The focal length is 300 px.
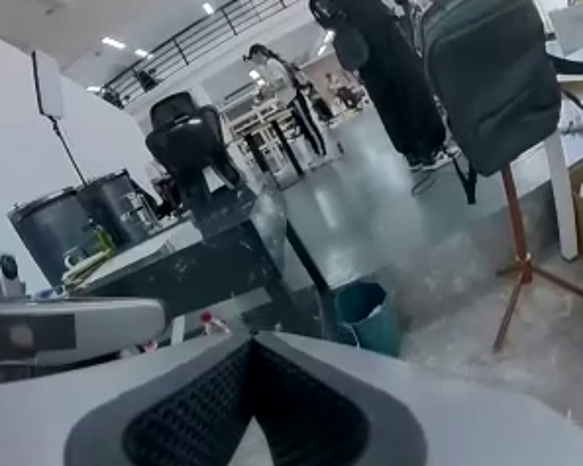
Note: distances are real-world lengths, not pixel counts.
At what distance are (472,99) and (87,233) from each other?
228.5 centimetres

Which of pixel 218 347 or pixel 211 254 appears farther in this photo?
pixel 211 254

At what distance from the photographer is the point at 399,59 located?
1394 millimetres

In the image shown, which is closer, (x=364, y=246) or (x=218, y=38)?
(x=364, y=246)

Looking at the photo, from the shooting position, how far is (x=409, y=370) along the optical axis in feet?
0.269

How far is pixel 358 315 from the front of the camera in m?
1.229

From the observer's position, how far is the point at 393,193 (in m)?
1.747

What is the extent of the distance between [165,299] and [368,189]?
165.9 centimetres

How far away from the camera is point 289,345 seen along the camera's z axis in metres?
0.104

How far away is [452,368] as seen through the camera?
994mm

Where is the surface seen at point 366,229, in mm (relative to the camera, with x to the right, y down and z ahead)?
(392, -17, 1552)

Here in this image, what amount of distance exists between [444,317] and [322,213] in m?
1.070

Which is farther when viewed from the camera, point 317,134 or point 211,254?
point 317,134

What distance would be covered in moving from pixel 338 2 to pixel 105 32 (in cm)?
642.4

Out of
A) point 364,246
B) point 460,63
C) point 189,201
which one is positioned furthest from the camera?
point 189,201

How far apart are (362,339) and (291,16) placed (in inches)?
242.18

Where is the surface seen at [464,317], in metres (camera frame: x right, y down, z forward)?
(0.711, 0.358, 1.153)

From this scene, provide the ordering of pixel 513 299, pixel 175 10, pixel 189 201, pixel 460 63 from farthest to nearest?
1. pixel 175 10
2. pixel 189 201
3. pixel 513 299
4. pixel 460 63

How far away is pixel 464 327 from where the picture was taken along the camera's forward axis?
3.650 feet

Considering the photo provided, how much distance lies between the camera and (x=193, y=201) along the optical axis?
1.863 metres

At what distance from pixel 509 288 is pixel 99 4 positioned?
764.9 cm

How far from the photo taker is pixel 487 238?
1147 mm

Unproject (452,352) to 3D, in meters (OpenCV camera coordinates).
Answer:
(0.608, 0.459, 1.050)
